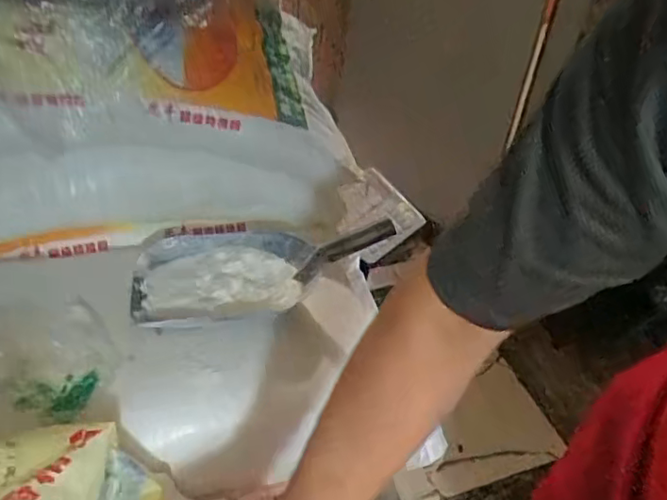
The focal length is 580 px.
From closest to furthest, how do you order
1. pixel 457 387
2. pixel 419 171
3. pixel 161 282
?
pixel 457 387, pixel 161 282, pixel 419 171

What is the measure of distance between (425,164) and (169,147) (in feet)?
1.975

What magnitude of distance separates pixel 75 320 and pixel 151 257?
6.16 inches

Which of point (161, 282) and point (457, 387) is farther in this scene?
point (161, 282)

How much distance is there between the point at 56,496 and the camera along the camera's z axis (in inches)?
23.41

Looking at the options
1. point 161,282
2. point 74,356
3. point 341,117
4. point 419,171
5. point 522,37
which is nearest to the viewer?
point 74,356

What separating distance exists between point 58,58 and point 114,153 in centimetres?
14.5

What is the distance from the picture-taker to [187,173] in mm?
902

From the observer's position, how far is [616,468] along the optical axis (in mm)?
506

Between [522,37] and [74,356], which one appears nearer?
[74,356]

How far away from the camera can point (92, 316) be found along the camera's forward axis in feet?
2.416

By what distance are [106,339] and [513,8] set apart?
0.872 meters

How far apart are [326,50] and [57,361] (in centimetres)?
83.0

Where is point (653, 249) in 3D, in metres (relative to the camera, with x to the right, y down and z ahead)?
(0.159, 0.000, 0.294)

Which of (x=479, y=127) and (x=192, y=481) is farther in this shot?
(x=479, y=127)

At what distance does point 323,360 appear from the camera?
762 millimetres

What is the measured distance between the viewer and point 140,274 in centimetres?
82.4

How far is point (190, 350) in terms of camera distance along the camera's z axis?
2.355ft

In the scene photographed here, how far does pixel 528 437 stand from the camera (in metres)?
1.527

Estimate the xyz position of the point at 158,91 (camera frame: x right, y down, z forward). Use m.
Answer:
(-0.255, -0.231, 0.837)

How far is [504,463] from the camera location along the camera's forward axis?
1.498 metres

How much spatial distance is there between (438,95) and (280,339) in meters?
0.589

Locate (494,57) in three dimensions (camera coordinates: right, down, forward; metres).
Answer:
(0.314, -0.376, 1.145)
